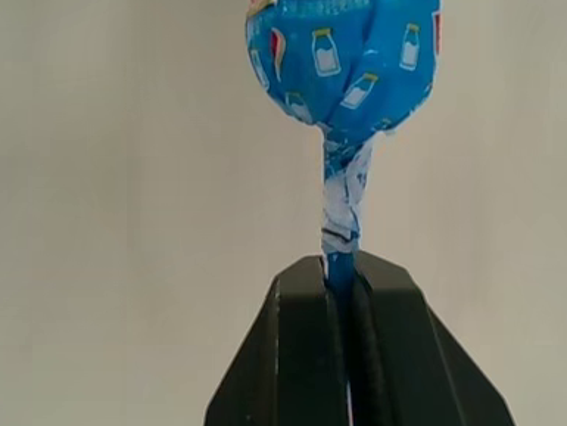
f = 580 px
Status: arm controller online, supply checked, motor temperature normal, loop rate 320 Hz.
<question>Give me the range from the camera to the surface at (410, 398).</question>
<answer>Approximately 62 millimetres</answer>
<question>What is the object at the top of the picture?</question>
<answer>A wrapped blue lollipop</answer>
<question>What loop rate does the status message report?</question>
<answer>320 Hz</answer>
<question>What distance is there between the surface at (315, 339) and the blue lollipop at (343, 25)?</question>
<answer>Approximately 44 millimetres</answer>
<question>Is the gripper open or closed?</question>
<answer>The gripper is closed on the stick of the object it is holding.</answer>
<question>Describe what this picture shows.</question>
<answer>A dark gripper holds a lollipop in a blue wrapper printed with milk bottles, against a plain pale background.</answer>
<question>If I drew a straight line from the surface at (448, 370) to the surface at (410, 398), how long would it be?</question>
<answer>Approximately 7 millimetres</answer>
